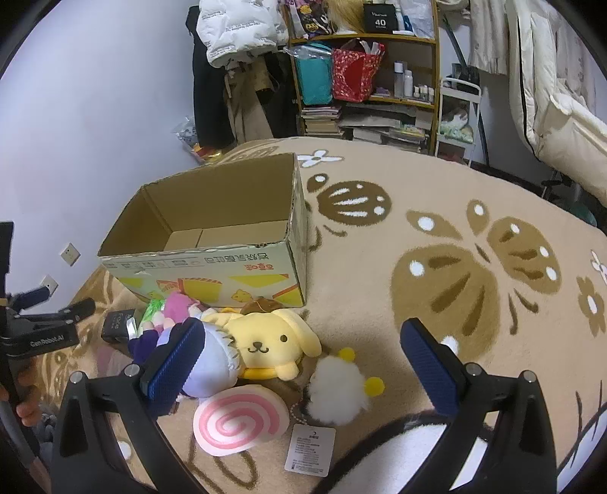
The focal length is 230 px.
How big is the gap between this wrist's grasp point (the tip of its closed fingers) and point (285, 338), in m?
0.08

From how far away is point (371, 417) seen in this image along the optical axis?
17.0cm

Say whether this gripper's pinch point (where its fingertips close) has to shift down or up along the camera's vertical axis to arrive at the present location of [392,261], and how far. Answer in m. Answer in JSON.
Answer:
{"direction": "up", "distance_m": 0.025}

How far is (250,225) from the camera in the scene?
1.157ft

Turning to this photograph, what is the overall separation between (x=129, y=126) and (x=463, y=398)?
4.484ft

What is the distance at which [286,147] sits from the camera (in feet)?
1.81

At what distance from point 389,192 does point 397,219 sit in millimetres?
68

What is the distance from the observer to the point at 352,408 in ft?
0.50

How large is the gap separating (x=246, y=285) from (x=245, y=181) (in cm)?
14.5

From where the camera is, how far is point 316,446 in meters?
0.16

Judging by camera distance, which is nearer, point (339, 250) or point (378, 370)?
point (378, 370)

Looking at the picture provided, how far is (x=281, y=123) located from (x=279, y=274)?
1177mm

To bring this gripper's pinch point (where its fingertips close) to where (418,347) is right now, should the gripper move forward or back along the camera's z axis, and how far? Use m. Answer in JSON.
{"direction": "back", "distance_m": 0.046}

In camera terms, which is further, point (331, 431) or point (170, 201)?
point (170, 201)

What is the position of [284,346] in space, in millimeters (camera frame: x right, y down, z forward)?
(-17, 83, 195)

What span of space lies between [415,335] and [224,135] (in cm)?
126.1

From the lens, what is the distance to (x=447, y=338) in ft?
0.67

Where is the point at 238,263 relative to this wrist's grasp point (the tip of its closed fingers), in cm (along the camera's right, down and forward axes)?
(-5.6, -2.7, 6.6)

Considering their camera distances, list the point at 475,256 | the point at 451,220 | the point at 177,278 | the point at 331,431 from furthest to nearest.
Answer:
the point at 451,220, the point at 475,256, the point at 177,278, the point at 331,431

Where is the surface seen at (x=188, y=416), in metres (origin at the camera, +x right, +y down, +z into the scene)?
(-0.122, 0.175, 0.182)

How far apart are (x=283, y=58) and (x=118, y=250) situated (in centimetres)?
128.3

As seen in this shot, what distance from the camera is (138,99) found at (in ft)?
2.53

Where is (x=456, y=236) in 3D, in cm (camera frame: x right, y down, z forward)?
(22.3, -2.3, 28.6)

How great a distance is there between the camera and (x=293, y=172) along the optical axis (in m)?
0.23

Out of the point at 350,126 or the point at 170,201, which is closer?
the point at 170,201

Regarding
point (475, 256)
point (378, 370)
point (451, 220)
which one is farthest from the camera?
point (451, 220)

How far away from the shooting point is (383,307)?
243 mm
